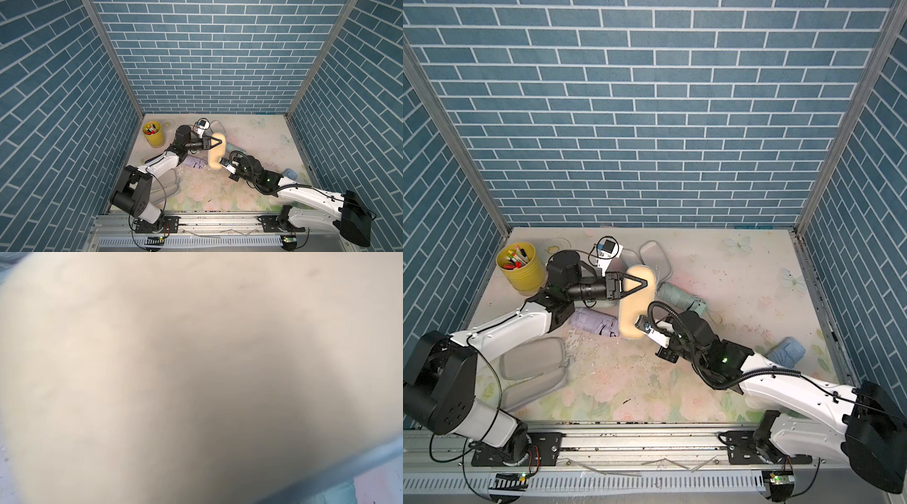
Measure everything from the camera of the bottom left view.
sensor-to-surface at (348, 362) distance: 60 mm
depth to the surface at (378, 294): 61 mm
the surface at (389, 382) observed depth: 61 mm
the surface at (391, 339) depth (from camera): 61 mm
